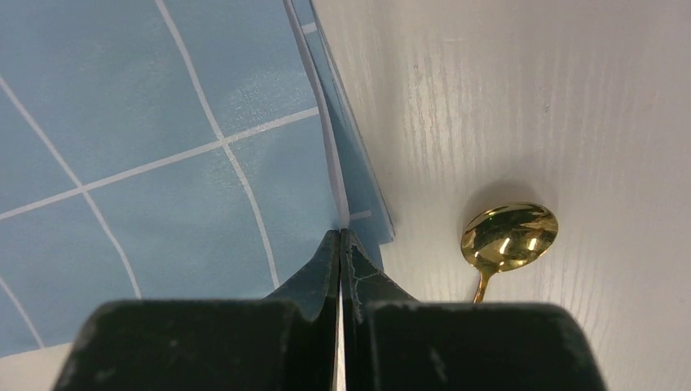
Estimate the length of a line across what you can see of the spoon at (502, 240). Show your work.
True size: about 4.1 cm
Edge pixels: (472, 264), (545, 207)
Size in the image = sqrt((545 - 472)^2 + (264 - 207)^2) = 93 px
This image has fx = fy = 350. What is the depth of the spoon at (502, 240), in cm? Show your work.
Depth = focal length * true size / size in the image = 350 * 4.1 / 93 = 15.4 cm
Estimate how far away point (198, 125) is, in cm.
15.2
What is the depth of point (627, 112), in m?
0.138
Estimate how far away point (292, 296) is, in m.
0.080
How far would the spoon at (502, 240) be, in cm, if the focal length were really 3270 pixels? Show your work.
Depth = focal length * true size / size in the image = 3270 * 4.1 / 93 = 144.2 cm
